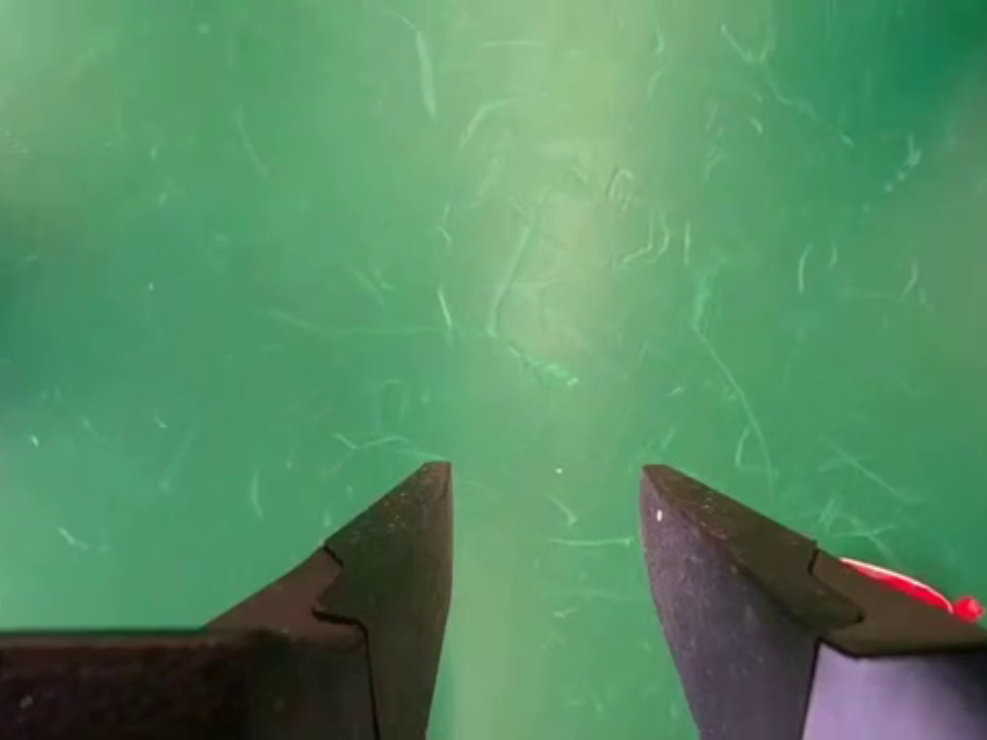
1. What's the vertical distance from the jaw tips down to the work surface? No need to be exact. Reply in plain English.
The drop is 170 mm.
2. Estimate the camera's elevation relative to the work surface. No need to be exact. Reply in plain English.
The camera is at 276 mm.
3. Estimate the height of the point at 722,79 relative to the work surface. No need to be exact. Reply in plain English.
Its height is 0 mm.
